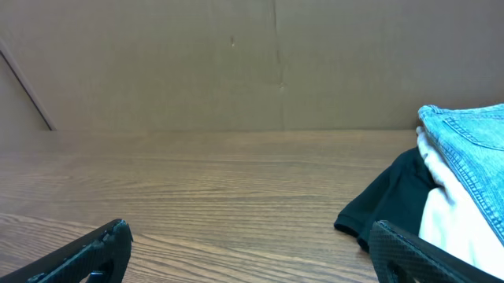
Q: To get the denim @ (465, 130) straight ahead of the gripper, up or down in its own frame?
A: Move down.
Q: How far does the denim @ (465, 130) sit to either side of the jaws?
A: Probably 12.6 inches right.
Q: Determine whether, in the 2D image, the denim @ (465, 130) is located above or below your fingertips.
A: The denim @ (465, 130) appears above the fingertips in the 2D image.
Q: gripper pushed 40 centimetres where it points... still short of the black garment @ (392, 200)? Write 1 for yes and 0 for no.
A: 0
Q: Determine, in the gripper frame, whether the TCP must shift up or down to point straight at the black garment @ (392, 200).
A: The gripper should go down.
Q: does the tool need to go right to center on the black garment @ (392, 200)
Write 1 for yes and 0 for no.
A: 1
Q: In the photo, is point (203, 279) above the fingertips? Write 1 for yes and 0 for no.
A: 0.
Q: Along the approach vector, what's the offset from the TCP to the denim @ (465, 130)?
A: 11.0 inches in the pointing direction.
